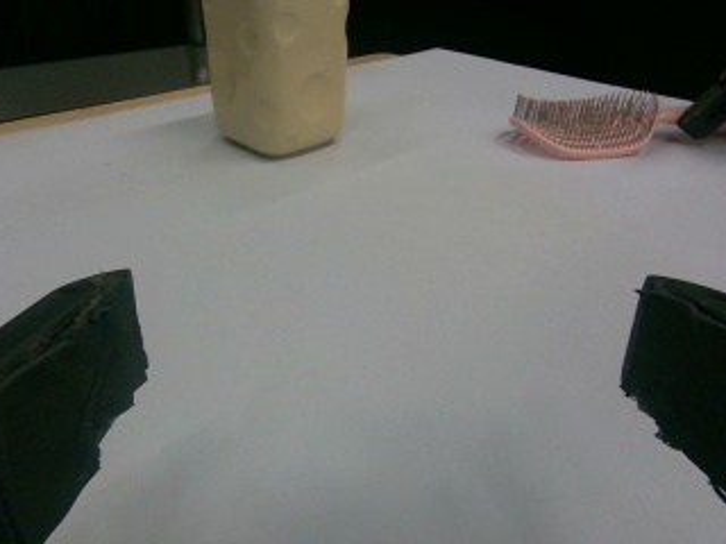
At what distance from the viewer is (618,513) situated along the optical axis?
15.6 cm

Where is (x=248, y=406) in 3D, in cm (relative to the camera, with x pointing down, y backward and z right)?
(4.9, -17.7, -4.2)

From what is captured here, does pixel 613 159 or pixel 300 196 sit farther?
pixel 613 159

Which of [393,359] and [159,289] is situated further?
[159,289]

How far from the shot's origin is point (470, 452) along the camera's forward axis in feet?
0.555

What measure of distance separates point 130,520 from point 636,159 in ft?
1.370

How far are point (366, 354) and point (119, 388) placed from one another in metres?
0.132

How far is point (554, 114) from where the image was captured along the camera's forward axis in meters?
0.402

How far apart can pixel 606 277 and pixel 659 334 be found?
197 millimetres

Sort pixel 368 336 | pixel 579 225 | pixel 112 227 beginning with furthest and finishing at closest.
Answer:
pixel 579 225 > pixel 112 227 > pixel 368 336

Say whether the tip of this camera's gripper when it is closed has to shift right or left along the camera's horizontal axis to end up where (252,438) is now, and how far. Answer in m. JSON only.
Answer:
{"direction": "left", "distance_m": 0.041}

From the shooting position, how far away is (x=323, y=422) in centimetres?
17.4

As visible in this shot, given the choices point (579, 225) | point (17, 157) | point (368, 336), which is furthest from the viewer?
point (17, 157)

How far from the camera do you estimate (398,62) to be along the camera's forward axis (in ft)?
2.103

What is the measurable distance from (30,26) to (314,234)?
5.446ft

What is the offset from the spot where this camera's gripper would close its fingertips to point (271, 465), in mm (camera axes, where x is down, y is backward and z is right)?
(56, -45, -33)

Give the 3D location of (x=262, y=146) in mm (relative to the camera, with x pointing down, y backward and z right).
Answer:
(-91, -352, -73)

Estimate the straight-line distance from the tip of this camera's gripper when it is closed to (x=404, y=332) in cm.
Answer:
10.5

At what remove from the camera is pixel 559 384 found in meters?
0.197

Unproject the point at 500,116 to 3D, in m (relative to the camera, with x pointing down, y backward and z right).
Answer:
(-0.147, -0.473, 0.129)

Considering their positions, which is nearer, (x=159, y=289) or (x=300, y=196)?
(x=159, y=289)

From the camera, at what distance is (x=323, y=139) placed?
37.7 cm

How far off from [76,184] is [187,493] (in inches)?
9.70

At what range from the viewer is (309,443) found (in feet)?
0.546

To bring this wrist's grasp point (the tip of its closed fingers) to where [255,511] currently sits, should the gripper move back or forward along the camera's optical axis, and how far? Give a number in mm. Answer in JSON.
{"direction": "forward", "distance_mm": 32}

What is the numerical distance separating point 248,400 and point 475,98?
1.446 ft

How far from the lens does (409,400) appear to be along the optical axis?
186 mm
